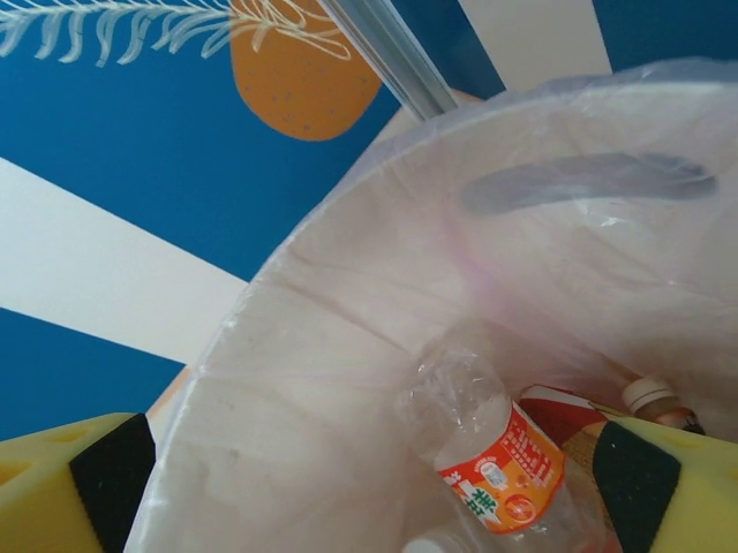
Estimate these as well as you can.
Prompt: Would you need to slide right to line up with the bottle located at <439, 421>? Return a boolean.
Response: True

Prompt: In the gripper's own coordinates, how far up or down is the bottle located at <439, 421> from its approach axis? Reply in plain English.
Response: Move the gripper 10.3 cm down.

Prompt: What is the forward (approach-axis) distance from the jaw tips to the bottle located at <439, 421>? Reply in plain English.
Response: Looks like 11.1 cm.

